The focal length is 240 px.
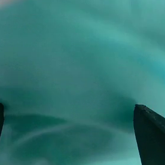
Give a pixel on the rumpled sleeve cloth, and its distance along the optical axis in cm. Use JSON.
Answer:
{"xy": [86, 68], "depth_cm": 14.8}

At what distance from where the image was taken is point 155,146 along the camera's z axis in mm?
108

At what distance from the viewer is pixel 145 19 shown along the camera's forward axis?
14.2 cm

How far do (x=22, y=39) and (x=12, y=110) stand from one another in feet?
0.15

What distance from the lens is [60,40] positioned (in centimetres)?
13.7

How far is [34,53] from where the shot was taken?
137 mm

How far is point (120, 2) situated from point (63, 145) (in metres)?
0.10

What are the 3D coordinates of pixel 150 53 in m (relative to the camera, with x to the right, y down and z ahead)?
(0.044, -0.019, 0.153)

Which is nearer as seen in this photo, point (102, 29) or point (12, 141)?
point (102, 29)

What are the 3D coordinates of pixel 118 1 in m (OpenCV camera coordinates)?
(0.021, -0.046, 0.135)

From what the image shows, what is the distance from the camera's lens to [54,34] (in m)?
0.14

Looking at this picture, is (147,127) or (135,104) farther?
(135,104)

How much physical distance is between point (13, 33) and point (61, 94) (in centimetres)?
4.8

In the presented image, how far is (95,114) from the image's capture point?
6.46 inches

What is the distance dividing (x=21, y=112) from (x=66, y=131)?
0.113 feet

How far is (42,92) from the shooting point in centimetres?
14.9

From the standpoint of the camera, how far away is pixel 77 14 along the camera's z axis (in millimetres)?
133
